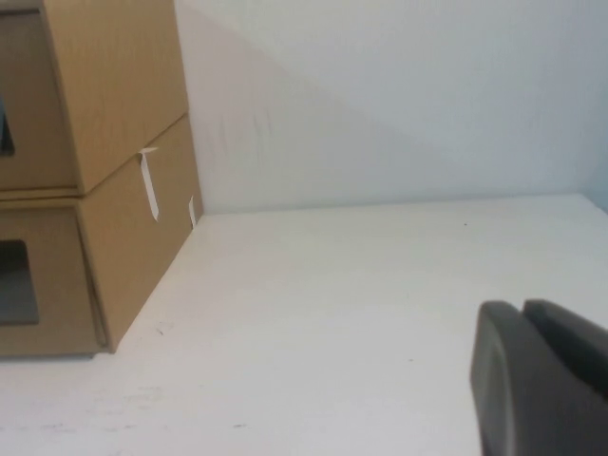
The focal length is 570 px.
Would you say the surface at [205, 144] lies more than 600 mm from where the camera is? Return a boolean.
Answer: True
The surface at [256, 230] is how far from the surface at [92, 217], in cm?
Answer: 31.9 cm
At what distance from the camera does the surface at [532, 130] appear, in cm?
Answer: 78.7 cm
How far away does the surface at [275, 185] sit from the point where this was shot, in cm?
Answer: 82.8 cm
